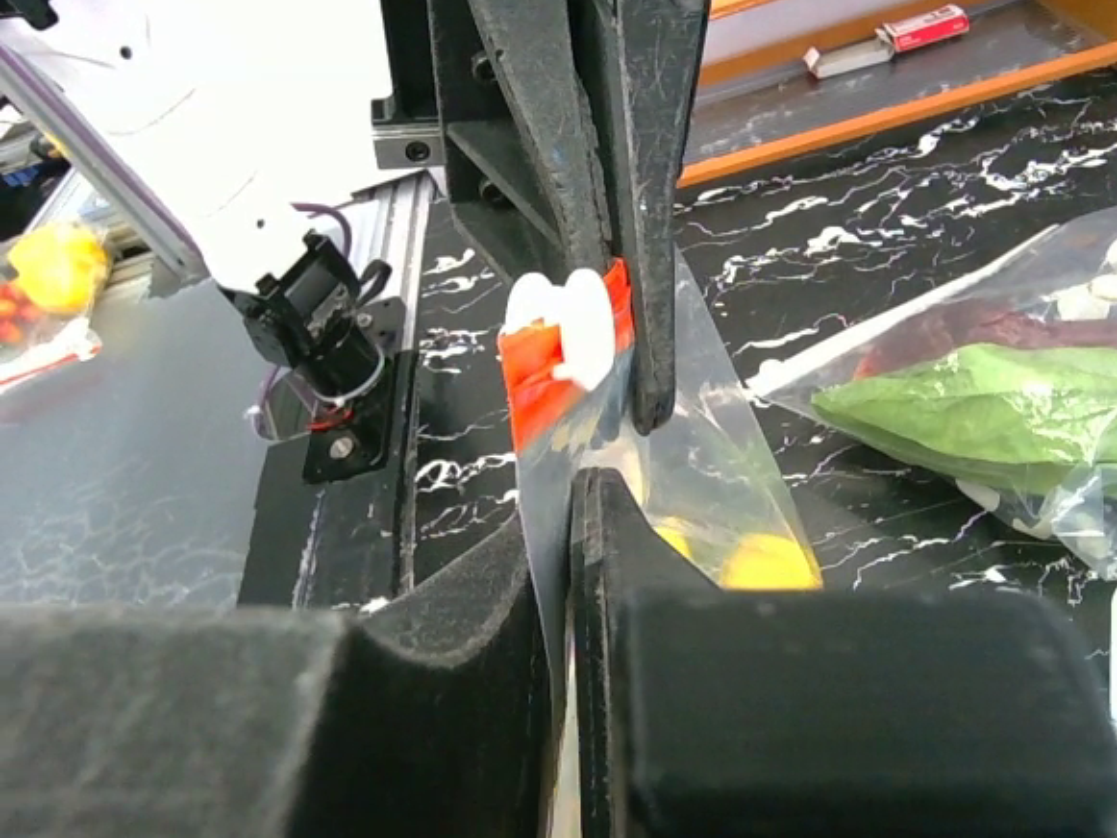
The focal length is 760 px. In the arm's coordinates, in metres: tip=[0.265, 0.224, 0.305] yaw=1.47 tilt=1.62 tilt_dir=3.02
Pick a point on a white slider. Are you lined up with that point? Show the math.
White slider: at (568, 325)
Spot straight below the gripper: (751, 830)
Error right in the image ≈ 0.011 m, after correcting for the viewing angle (in raw pixels, the point is left of the landing spot)
Error up in the image ≈ 0.000 m
Image right, in the arm's axes = (cos(yaw), sin(yaw)) = (cos(1.47), sin(1.47)) = (0.101, 0.995)
Image up, in the arm's axes = (-sin(yaw), cos(yaw)) = (-0.995, 0.101)
Move = error right × image right + error up × image up = 0.011 × (0.101, 0.995) + 0.000 × (-0.995, 0.101) = (0.001, 0.011) m
New position = tip + move = (0.265, 0.224) + (0.001, 0.011) = (0.266, 0.235) m
Length of the move = √(0.001² + 0.011²) = 0.011 m
Lined up (within 0.02 m)? 0.011 < 0.02, so yes
